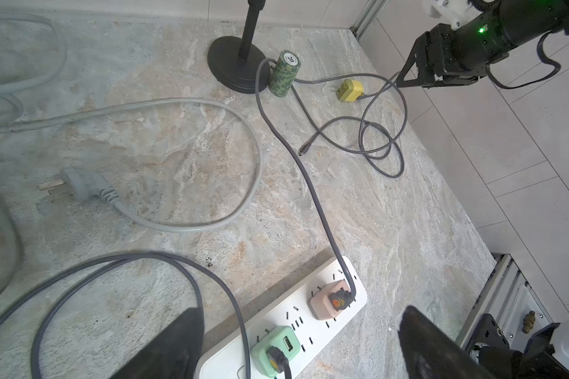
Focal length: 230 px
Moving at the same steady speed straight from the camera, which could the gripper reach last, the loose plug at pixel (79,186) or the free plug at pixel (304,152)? The free plug
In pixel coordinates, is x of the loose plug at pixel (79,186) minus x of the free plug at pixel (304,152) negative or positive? Negative
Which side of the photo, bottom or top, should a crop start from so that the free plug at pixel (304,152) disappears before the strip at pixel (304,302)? Top
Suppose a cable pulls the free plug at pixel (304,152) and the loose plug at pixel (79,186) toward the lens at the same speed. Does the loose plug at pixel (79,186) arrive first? Yes
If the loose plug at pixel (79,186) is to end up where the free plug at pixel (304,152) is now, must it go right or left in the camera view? Right
